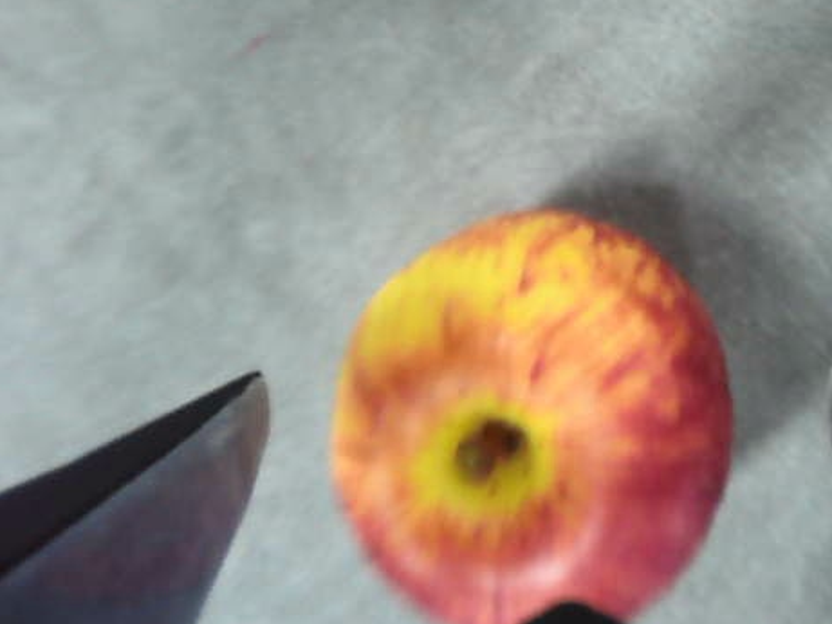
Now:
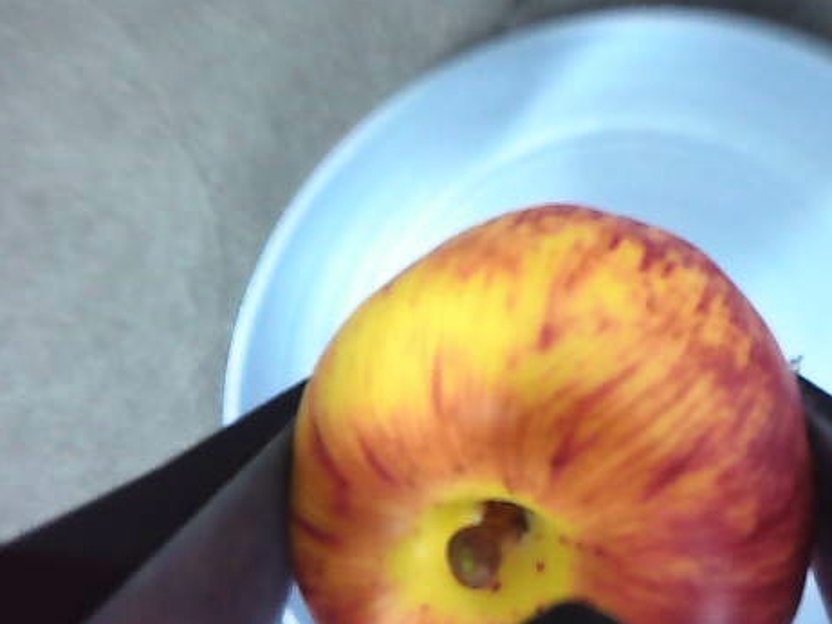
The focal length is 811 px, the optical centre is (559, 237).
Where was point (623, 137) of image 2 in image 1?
out of view
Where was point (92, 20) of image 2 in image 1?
[813, 262]
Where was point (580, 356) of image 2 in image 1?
moved
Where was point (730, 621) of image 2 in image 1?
moved
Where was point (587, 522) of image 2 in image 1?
moved
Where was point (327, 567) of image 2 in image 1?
moved
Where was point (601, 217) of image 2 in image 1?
moved
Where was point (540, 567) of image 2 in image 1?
moved
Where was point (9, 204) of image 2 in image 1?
hidden
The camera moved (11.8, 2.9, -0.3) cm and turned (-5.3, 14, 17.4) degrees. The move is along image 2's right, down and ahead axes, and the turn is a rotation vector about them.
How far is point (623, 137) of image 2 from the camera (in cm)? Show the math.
Same point in image 1: out of view, so can't triangulate
Depth ≈ 21.0 cm
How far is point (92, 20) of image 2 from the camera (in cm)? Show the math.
Same point in image 1: (813, 262)
Lens distortion: small
Without the rotation = (813, 262) rotated by (5.3, -14, -17.4) degrees = (595, 143)
Shift in x = 595 - 92 = 503 px
Pixels from centre = 595 - 559 = 36 px
Depth = (focal length × move right - pixels from centre × move ahead) / shift = (811 × 11.8 - 36 × (-0.3)) / 503 = (9569.8 - (-10.8)) / 503 = 9580.6 / 503 = 19.0 cm
